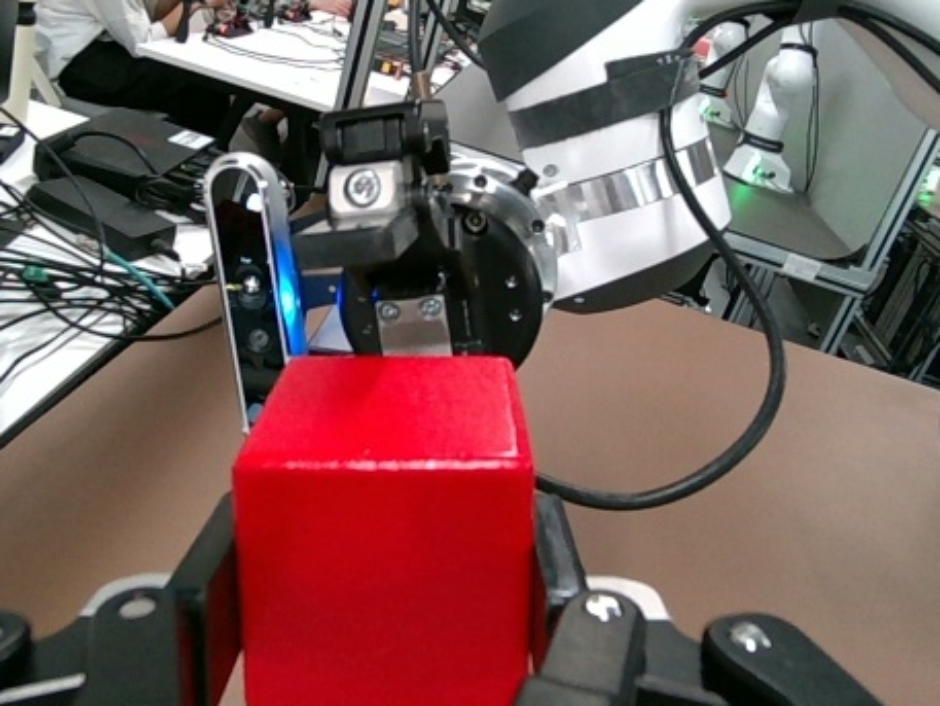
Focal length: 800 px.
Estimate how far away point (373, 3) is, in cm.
134.7
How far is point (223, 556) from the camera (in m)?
0.133
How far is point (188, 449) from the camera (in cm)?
72.2
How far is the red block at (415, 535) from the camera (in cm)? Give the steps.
Real size: about 4.8 cm
Opposite edges: (235, 535), (531, 535)
Size in the image = 531 - 235 = 296 px
Distance = focal length * real size / size in the image = 800 * 4.8 / 296 = 13.0 cm
